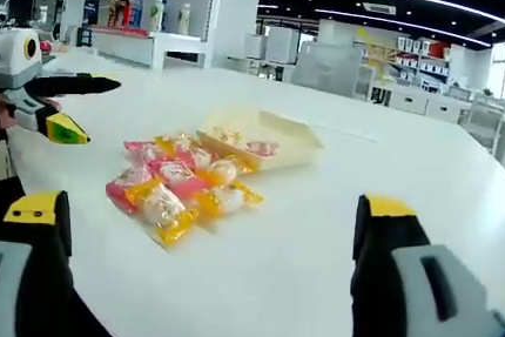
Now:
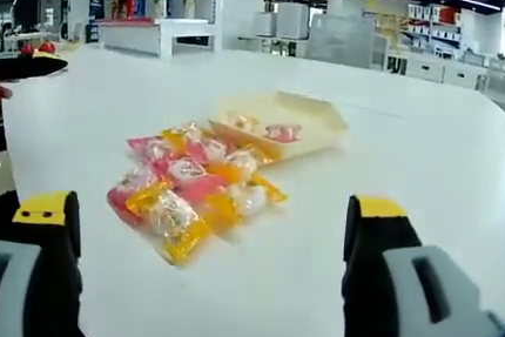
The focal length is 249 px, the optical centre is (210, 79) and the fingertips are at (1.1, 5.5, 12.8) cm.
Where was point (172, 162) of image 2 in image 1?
[164, 164]
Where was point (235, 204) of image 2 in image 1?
[217, 202]
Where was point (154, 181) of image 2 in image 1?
[148, 178]
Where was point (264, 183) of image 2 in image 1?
[243, 187]
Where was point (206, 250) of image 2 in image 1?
[191, 238]
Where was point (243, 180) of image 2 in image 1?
[225, 184]
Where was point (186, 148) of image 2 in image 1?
[176, 154]
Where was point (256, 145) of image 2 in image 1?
[238, 156]
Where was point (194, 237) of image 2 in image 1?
[182, 226]
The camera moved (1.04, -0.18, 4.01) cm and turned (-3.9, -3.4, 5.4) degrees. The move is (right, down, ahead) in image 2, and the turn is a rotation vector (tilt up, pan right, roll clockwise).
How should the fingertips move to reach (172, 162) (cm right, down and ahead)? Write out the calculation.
Same point in image 1: (164, 164)
Lens distortion: small
With the camera's turn undone = (164, 164) rotated by (3.9, 3.4, -5.4) degrees = (187, 148)
Shift in x = 187 - 172 = 15 px
Pixels from centre = 187 - 210 = -23 px
Depth = (focal length * move right - pixels from centre * move ahead) / shift = (249 * 1.04 - (-23) * 4.01) / 15 = (258.96 - (-92.23)) / 15 = 351.19 / 15 = 23.4 cm
Right of the camera ~ -3.8 cm
Down from the camera ~ 8.2 cm
From the fingertips = (right, down, depth) - fingertips = (-3.8, 8.2, 23.4) - (1.1, 5.5, 12.8) = (-4.9, 2.7, 10.6) cm
Between the fingers? no
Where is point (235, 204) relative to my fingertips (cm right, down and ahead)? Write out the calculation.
Same point in image 1: (217, 202)
Lens distortion: large, but it has little effect on this depth
With the camera's turn undone = (217, 202) rotated by (3.9, 3.4, -5.4) degrees = (242, 180)
Shift in y = 180 - 204 = -24 px
Pixels from centre = 180 - 79 = 101 px
Depth = (focal length * move down - pixels from centre * move ahead) / shift = (249 * (-0.18) - 101 * 4.01) / (-24) = (-44.82 - 405.01) / (-24) = -449.83 / (-24) = 18.7 cm
Right of the camera ~ 2.1 cm
Down from the camera ~ 10.4 cm
From the fingertips = (right, down, depth) - fingertips = (2.1, 10.4, 18.7) - (1.1, 5.5, 12.8) = (1.0, 4.9, 5.9) cm
Between the fingers? no
